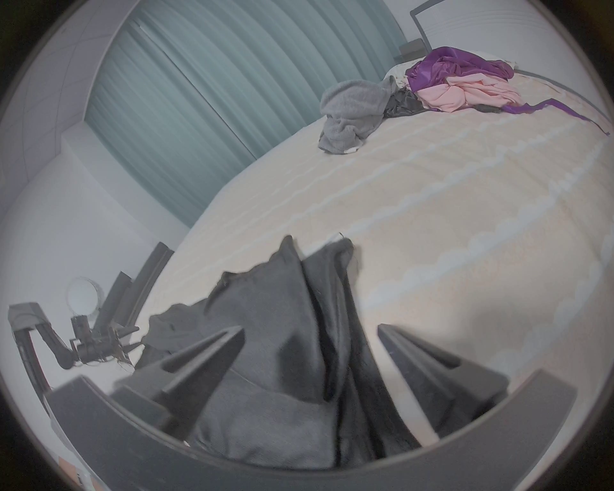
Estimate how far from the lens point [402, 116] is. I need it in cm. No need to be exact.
29 cm
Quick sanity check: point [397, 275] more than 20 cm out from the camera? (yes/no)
no
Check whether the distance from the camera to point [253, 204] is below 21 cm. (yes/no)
no
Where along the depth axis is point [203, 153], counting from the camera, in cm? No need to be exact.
144 cm
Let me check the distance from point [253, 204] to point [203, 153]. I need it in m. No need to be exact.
1.63 m
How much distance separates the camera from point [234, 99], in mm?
1072 mm
